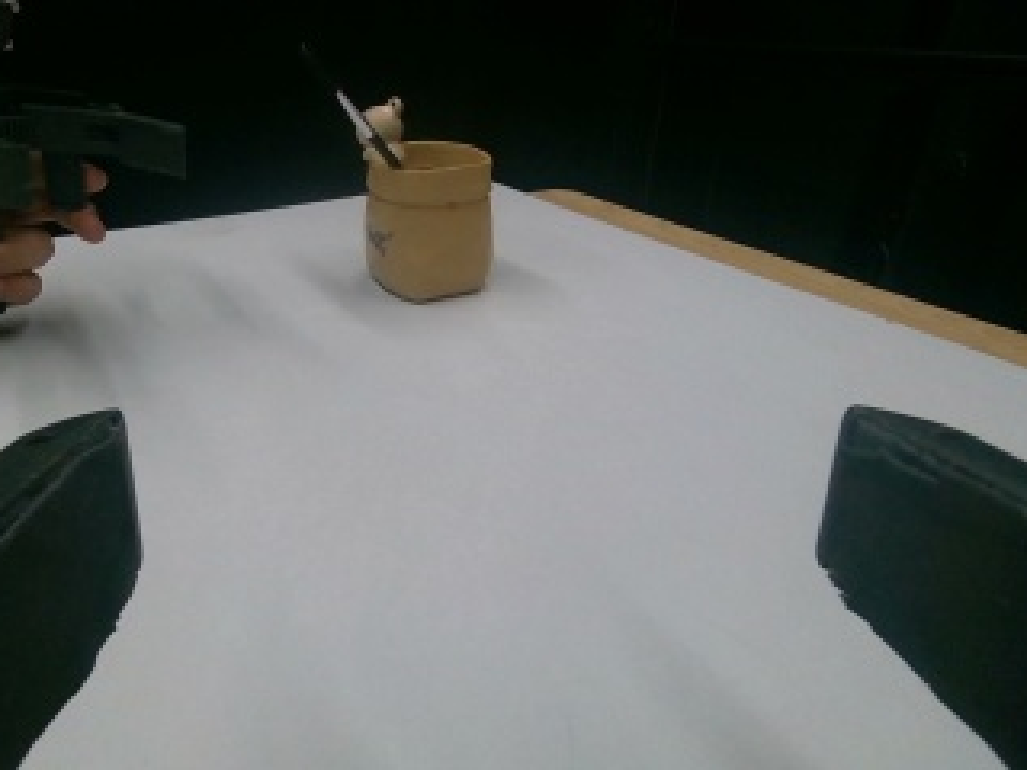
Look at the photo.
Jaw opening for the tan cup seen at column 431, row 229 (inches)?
2.8 in.
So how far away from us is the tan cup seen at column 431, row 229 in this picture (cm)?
39.0 cm.
